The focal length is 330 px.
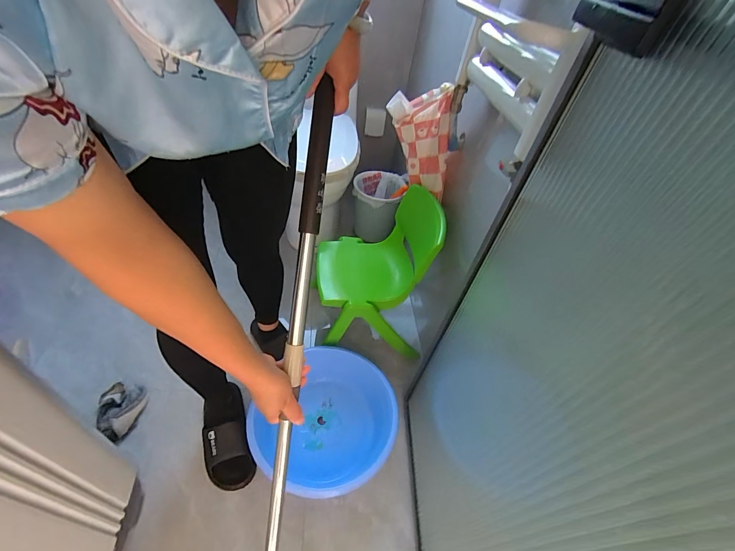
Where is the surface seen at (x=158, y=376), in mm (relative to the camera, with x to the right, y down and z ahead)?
(-637, 309, 1018)

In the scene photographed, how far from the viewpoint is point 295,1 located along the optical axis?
0.551ft

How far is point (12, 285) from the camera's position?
1.230m

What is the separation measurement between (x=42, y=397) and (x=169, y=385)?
0.581 m

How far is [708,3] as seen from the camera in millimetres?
253

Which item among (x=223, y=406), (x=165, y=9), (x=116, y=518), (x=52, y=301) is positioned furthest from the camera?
(x=52, y=301)

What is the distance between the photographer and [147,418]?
0.945 meters

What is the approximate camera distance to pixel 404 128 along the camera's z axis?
40.22 inches

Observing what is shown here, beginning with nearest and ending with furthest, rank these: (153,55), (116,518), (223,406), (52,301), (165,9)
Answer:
1. (165,9)
2. (153,55)
3. (116,518)
4. (223,406)
5. (52,301)

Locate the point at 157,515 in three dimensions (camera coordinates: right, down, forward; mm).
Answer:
(-515, 587, 816)

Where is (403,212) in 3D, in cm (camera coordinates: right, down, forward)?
(12.0, -20.9, 110.5)

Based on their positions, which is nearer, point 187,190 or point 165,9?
point 165,9

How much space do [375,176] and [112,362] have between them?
4.130ft

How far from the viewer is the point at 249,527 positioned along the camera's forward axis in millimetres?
790

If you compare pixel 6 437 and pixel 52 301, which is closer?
pixel 6 437

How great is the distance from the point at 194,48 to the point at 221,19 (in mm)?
21

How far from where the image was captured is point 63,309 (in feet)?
3.942

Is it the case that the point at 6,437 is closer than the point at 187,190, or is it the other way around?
the point at 6,437

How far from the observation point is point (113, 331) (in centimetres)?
114.0

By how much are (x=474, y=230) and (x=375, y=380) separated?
1.791 feet

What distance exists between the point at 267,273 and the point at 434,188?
534mm

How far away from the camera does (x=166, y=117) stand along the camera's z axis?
23.4cm

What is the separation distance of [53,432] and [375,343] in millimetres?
847
